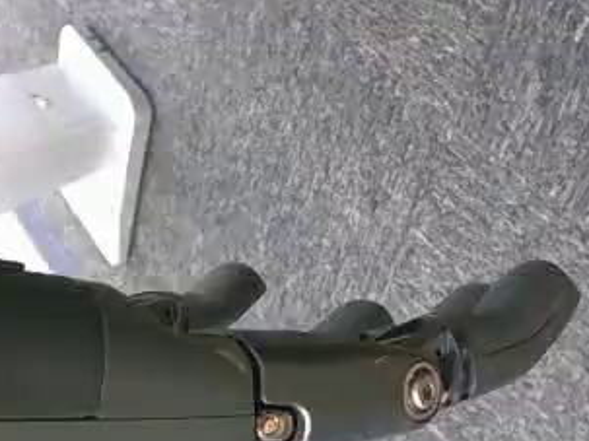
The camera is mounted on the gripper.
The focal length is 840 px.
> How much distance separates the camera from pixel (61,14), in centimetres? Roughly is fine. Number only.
178
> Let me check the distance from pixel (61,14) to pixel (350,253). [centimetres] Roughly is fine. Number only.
97
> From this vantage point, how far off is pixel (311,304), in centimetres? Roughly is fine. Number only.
123
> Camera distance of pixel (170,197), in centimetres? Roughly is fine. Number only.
152
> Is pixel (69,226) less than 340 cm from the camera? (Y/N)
Y
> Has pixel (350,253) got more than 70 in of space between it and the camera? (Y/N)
N
